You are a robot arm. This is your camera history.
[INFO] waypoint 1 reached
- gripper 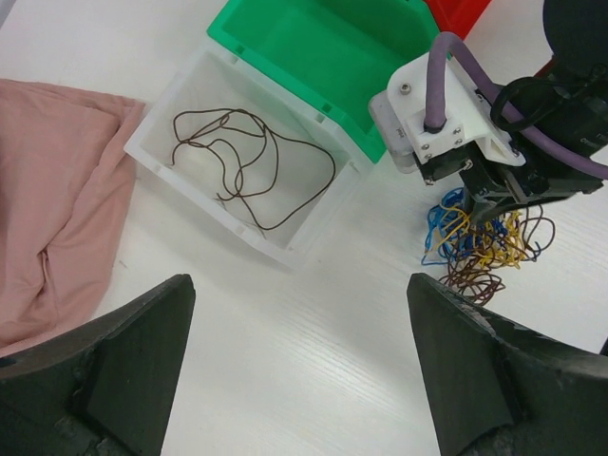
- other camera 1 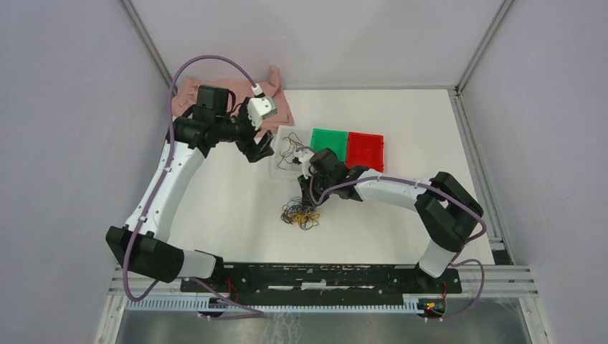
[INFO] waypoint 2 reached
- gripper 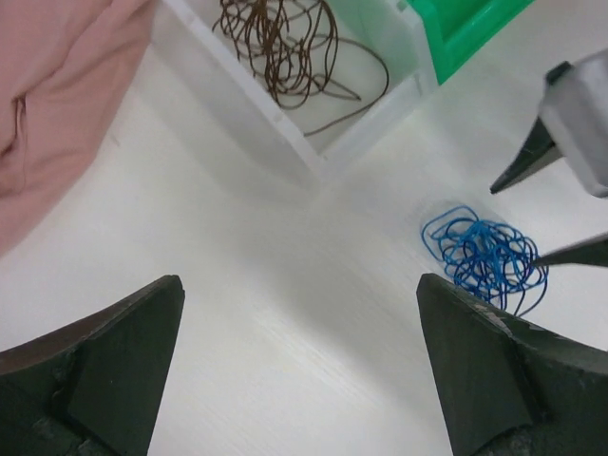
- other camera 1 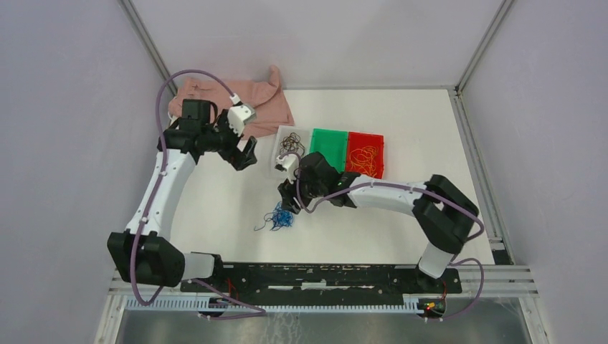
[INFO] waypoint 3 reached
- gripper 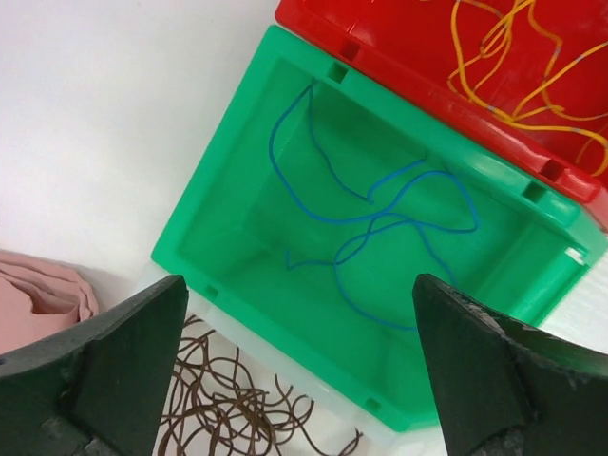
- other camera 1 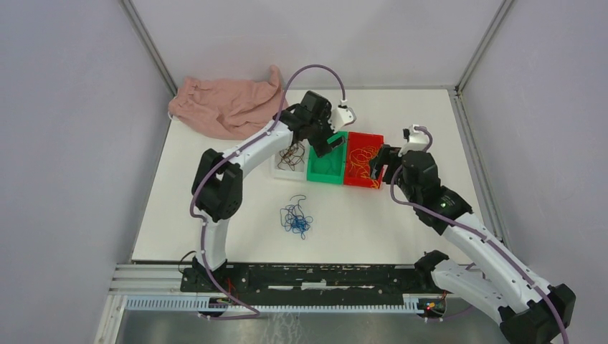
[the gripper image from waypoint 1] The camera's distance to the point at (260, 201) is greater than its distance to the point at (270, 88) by 7.1 centimetres.
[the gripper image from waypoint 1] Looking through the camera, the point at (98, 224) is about 40.2 centimetres away.
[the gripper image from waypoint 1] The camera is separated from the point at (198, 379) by 40.7 centimetres.
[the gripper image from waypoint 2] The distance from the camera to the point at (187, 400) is 35.6 centimetres.
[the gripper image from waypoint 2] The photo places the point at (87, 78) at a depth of 32.7 centimetres.
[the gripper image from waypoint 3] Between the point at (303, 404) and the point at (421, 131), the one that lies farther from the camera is the point at (303, 404).
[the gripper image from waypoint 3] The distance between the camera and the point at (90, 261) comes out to 29.9 centimetres.
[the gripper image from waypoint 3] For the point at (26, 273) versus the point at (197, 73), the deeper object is the point at (26, 273).
